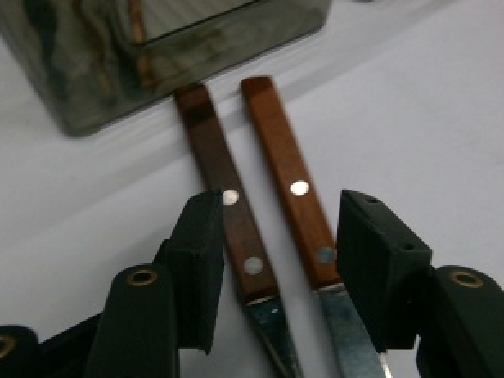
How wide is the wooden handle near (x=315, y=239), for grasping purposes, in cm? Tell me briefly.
The wooden handle near (x=315, y=239) has a width of 1.3 cm.
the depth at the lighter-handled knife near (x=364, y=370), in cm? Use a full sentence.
The range from the camera to the lighter-handled knife near (x=364, y=370) is 11.4 cm.
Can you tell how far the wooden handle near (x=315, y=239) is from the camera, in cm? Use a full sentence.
From the lens, the wooden handle near (x=315, y=239) is about 12.6 cm away.
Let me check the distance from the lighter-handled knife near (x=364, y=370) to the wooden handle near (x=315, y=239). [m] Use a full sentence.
The distance of the lighter-handled knife near (x=364, y=370) from the wooden handle near (x=315, y=239) is about 0.045 m.
